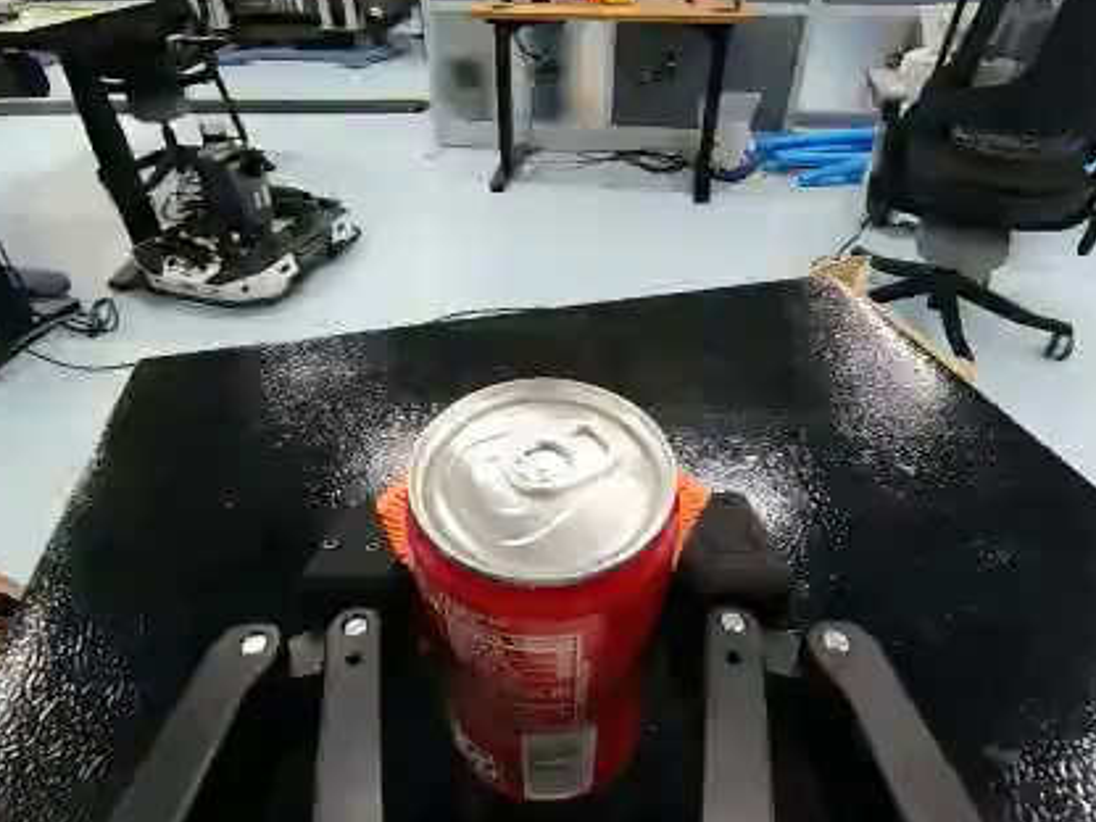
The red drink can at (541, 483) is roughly 5 cm across.
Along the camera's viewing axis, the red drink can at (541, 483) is 13 cm out.
